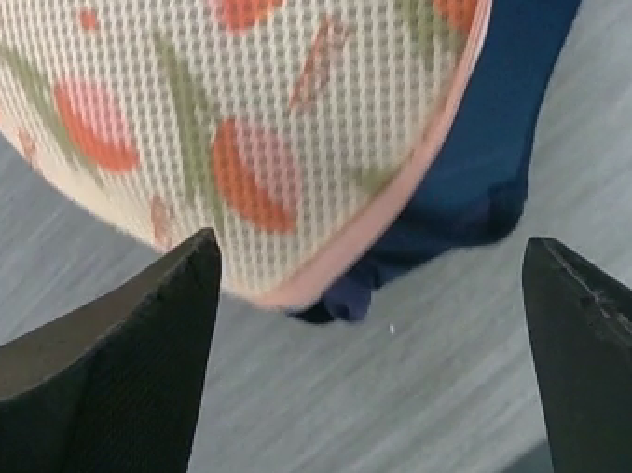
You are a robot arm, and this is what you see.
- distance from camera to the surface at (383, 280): 22.6 cm
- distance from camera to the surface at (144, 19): 17.2 cm
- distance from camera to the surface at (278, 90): 16.6 cm
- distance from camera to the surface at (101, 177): 19.8 cm
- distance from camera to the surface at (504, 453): 23.8 cm
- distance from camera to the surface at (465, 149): 19.6 cm
